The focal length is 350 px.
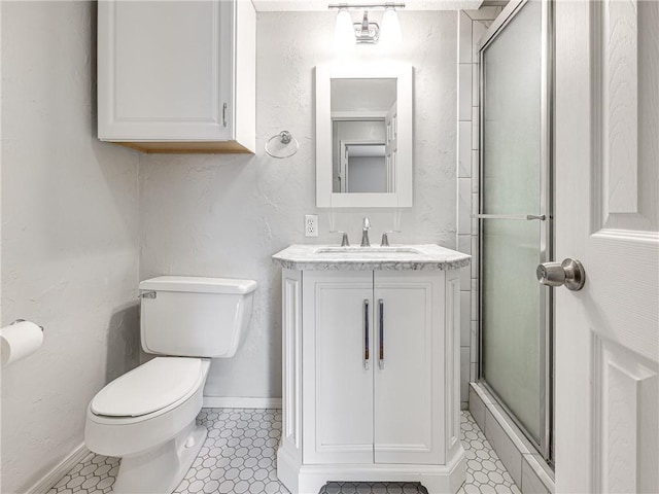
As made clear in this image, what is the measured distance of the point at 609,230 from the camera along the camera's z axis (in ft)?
1.70

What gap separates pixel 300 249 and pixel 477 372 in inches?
44.4

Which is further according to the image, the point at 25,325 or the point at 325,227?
the point at 325,227

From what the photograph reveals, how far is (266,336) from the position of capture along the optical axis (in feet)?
6.19

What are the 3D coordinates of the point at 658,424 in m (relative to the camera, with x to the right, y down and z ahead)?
(0.41, 0.22, 0.44)

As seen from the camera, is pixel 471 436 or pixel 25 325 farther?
pixel 471 436

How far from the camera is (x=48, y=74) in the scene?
4.32 ft

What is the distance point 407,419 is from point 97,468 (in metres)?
1.27

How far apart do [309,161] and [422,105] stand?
2.16 ft

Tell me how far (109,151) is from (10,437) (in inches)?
46.4

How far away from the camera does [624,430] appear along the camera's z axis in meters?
0.49

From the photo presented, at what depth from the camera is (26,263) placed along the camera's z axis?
1235mm

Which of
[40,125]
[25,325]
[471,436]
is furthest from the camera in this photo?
[471,436]

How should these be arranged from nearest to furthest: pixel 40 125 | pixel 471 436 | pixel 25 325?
1. pixel 25 325
2. pixel 40 125
3. pixel 471 436

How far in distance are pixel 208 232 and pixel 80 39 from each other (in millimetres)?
970

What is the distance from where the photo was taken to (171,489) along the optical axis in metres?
1.30

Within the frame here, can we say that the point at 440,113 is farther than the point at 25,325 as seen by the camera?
Yes

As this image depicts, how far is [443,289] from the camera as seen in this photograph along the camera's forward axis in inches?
49.8

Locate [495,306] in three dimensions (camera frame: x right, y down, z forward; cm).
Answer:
(79, 28, 167)

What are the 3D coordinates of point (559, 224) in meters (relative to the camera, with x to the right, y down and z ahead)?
(0.43, -0.04, 0.65)

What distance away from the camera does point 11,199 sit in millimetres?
1184

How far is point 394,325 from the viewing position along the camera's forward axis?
128cm

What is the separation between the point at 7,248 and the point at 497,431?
6.51ft
